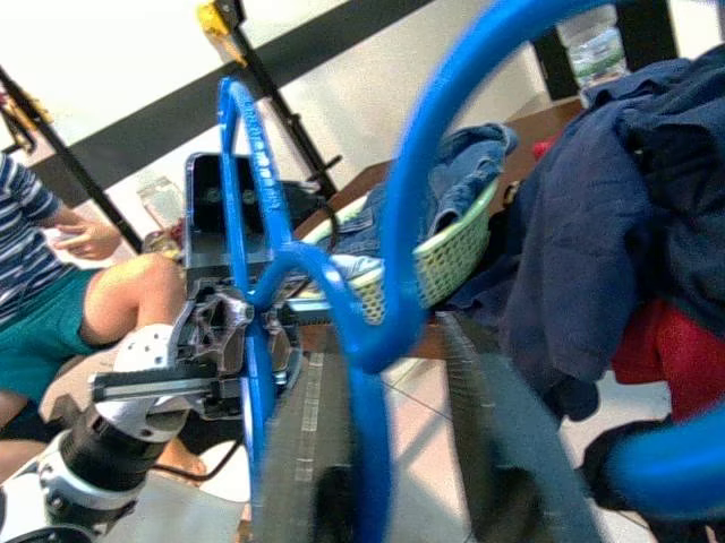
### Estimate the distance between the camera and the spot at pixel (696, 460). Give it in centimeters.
Roughly 4.6 centimeters.

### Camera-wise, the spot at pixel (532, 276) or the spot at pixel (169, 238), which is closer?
I'd say the spot at pixel (532, 276).

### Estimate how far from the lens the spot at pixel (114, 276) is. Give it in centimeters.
104.8 centimeters from the camera.

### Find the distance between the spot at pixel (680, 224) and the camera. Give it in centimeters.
Estimated at 31.2 centimeters.

